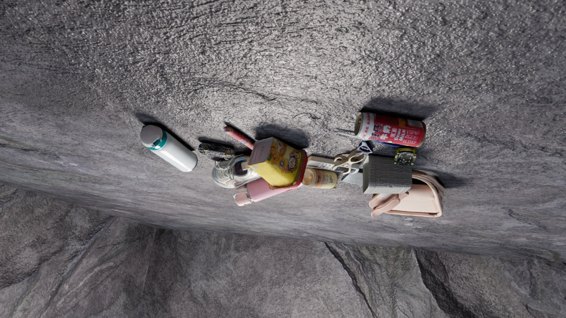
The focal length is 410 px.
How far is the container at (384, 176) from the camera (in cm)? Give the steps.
Edge pixels: (362, 174), (411, 174)
Actual span ≈ 13.0 cm
Span in pixels = 411 - 362 = 49 px
Distance = focal length · actual span / span in pixels = 410 · 13.0 / 49 = 108.8 cm
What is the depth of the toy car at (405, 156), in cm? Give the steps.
Edge pixels: (394, 156), (416, 156)
Actual span ≈ 5.3 cm
Span in pixels = 416 - 394 = 22 px
Distance = focal length · actual span / span in pixels = 410 · 5.3 / 22 = 98.8 cm
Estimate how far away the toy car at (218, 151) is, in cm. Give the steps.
Edge pixels: (198, 147), (235, 154)
Actual span ≈ 10.6 cm
Span in pixels = √((235 - 198)² + (154 - 147)²) = 38 px
Distance = focal length · actual span / span in pixels = 410 · 10.6 / 38 = 114.4 cm
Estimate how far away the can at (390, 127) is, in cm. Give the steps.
Edge pixels: (354, 123), (424, 135)
Actual span ≈ 14.3 cm
Span in pixels = √((424 - 354)² + (135 - 123)²) = 71 px
Distance = focal length · actual span / span in pixels = 410 · 14.3 / 71 = 82.6 cm
